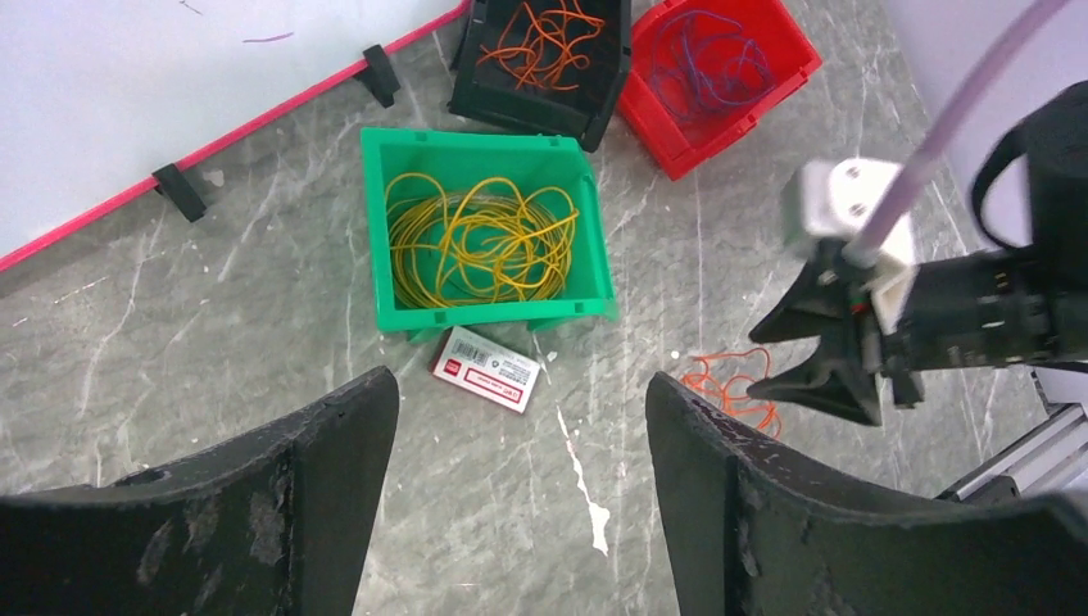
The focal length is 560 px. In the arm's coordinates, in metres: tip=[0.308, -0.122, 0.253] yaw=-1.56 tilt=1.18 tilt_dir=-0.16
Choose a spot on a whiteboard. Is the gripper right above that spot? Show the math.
Whiteboard: pixel (154, 77)
Where the gripper would land: (392, 423)
Offset right in the picture ≈ -0.152 m
Offset up in the picture ≈ 0.179 m
Picture right, in the arm's axes = (cos(yaw), sin(yaw)) = (cos(-1.56), sin(-1.56)) = (0.011, -1.000)
Picture up, in the arm's axes = (-sin(yaw), cos(yaw)) = (1.000, 0.011)
Move = offset right · picture right + offset up · picture up = -0.152 · (0.011, -1.000) + 0.179 · (1.000, 0.011) = (0.177, 0.154) m
Goal = tip + move = (0.308, -0.122) + (0.177, 0.154) = (0.485, 0.032) m
Length of the move = √(0.177² + 0.154²) = 0.235 m
Lined up (within 0.02 m)? 0.235 ≥ 0.02, so no
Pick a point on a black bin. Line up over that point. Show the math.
Black bin: pixel (602, 90)
Where the gripper would land: (392, 423)
Offset right in the picture ≈ 0.130 m
Offset up in the picture ≈ 0.254 m
Picture right, in the arm's axes = (cos(yaw), sin(yaw)) = (cos(-1.56), sin(-1.56)) = (0.011, -1.000)
Picture up, in the arm's axes = (-sin(yaw), cos(yaw)) = (1.000, 0.011)
Move = offset right · picture right + offset up · picture up = 0.130 · (0.011, -1.000) + 0.254 · (1.000, 0.011) = (0.255, -0.127) m
Goal = tip + move = (0.308, -0.122) + (0.255, -0.127) = (0.563, -0.249) m
Length of the move = √(0.255² + (-0.127)²) = 0.285 m
Lined up already (within 0.02 m)? 0.285 ≥ 0.02, so no
